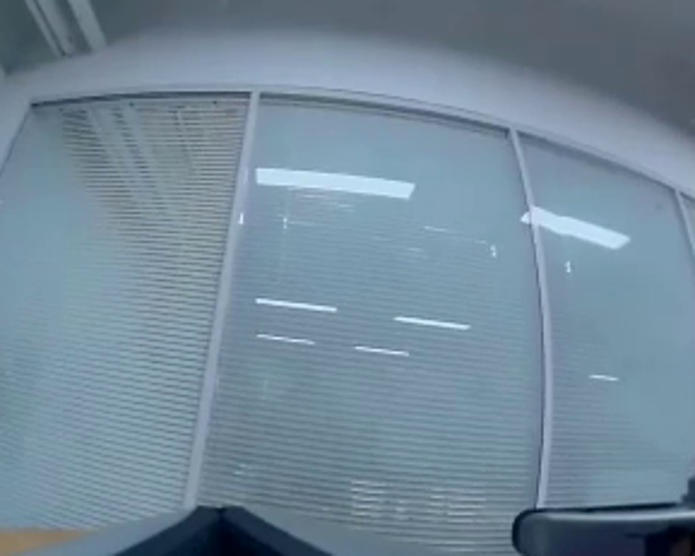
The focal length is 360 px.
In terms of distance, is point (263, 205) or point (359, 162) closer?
point (263, 205)

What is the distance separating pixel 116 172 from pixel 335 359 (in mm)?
1086

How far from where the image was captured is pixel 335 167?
4.559 feet

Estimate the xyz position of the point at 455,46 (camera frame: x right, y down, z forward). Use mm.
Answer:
(615, -1179, 1848)

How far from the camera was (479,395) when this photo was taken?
1.175 m

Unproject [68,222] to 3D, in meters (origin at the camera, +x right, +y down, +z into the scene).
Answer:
(-1.008, -0.246, 1.089)

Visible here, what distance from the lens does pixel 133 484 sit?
82.4 centimetres

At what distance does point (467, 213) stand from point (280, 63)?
1021 millimetres

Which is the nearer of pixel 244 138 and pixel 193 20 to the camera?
pixel 244 138

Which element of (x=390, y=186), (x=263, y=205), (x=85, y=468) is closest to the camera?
(x=85, y=468)

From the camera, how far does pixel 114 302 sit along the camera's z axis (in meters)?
1.020

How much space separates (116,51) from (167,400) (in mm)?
1733

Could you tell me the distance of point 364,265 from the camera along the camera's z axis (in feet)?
4.113

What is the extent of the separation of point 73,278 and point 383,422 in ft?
3.761

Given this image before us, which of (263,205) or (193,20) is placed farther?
(193,20)

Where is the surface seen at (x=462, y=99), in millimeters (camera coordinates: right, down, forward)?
(551, -798, 1678)

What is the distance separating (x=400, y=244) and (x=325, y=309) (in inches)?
14.12

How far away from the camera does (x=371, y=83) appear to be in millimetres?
1603

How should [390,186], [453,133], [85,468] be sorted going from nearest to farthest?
[85,468]
[390,186]
[453,133]

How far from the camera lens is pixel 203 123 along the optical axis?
1368mm

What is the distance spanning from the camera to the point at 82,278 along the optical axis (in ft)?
3.362

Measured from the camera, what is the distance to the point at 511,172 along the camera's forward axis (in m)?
1.573

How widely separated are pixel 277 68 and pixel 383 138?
572 millimetres
